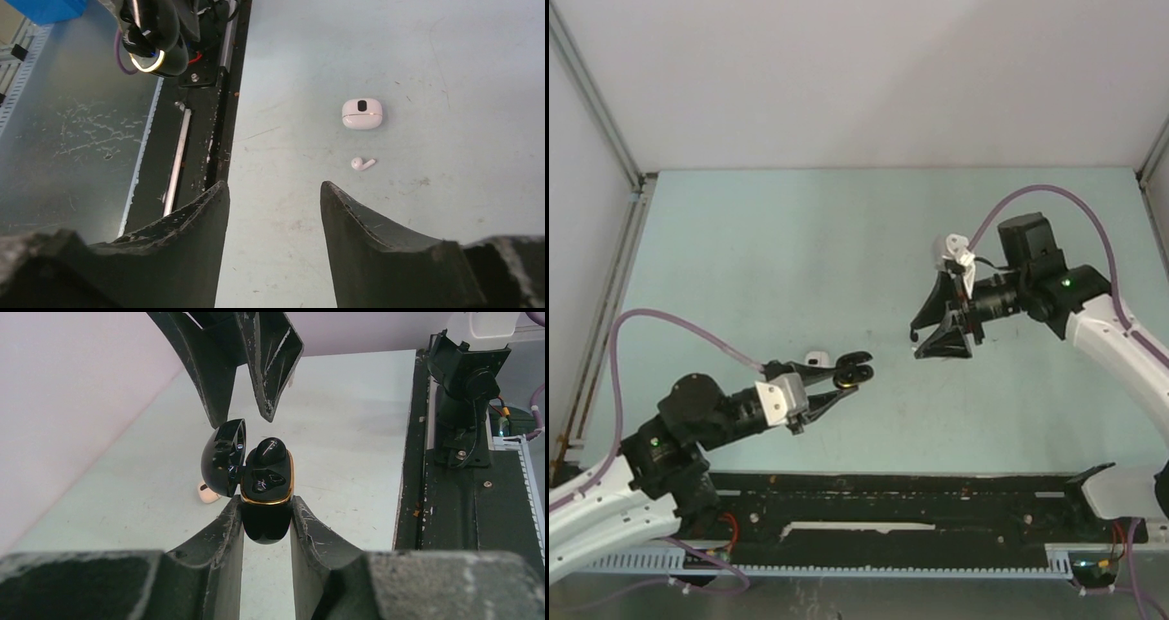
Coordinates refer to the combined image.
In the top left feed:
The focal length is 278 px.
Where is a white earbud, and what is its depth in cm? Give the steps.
Position in the image: (363, 165)
Edge pixels: (350, 163), (372, 165)
Span in pixels = sqrt((372 - 350)**2 + (165 - 163)**2) = 22 px
Real span ~ 2.8 cm
Depth = focal length * real span / span in pixels = 278 * 2.8 / 22 = 35.4 cm
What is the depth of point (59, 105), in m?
0.55
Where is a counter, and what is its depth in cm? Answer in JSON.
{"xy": [386, 51], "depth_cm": 43.2}
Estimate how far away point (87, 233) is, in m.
0.42
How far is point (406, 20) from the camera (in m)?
0.45
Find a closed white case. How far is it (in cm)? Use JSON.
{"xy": [361, 113], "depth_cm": 37.5}
